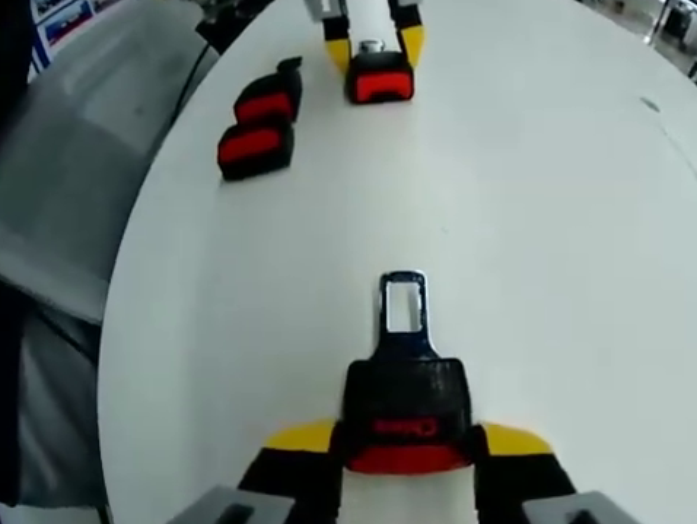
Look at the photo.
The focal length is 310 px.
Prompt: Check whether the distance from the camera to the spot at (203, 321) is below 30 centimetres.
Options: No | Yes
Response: Yes

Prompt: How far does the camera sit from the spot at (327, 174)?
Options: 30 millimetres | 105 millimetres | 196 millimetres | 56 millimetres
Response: 196 millimetres

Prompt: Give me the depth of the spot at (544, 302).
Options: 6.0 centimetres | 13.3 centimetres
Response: 13.3 centimetres

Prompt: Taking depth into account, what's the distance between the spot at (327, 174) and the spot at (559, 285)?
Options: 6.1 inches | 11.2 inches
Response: 6.1 inches

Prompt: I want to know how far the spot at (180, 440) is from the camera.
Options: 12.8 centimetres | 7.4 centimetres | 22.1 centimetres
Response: 12.8 centimetres

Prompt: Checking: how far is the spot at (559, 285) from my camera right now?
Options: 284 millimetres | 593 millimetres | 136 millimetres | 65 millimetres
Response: 136 millimetres

